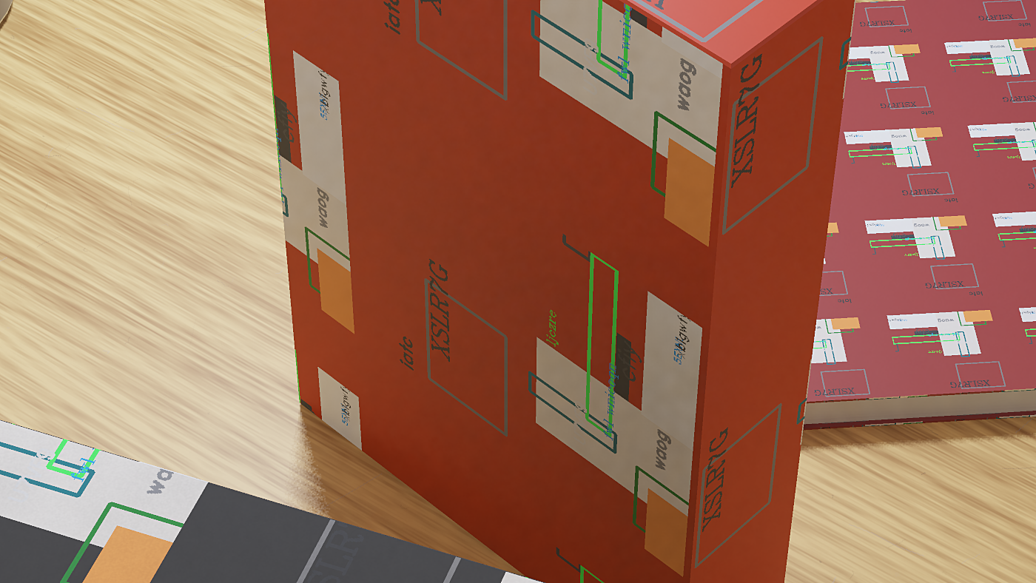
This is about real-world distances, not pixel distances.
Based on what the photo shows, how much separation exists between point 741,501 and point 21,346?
30.7 centimetres

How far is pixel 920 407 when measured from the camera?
3.237 feet

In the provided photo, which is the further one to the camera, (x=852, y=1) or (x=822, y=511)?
(x=822, y=511)

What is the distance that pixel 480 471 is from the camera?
0.922 m

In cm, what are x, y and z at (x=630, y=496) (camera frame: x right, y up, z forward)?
(3.6, -6.6, 85.8)

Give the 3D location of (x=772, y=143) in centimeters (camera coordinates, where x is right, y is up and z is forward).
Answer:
(7.0, 4.1, 74.0)

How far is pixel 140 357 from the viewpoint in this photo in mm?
1012

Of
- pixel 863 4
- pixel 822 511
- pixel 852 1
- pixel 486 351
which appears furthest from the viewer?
pixel 863 4

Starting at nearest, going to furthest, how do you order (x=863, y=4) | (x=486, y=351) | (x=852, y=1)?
(x=852, y=1) < (x=486, y=351) < (x=863, y=4)

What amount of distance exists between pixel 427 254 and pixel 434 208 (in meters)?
0.024

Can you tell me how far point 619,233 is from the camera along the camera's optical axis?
77.9 cm

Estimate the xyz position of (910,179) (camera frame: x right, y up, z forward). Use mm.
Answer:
(154, 44, 1055)

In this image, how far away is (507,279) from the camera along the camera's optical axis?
839 millimetres

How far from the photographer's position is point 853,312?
1006mm

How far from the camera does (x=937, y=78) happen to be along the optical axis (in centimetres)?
109.6

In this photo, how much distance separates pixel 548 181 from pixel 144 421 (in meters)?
0.260

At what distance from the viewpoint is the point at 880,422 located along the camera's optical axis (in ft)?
3.246

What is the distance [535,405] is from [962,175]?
0.266 m

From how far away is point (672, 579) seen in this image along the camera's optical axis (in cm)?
86.8

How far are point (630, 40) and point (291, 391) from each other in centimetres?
31.7

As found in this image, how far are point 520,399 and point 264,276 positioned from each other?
7.79 inches

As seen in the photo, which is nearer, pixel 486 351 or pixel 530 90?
pixel 530 90
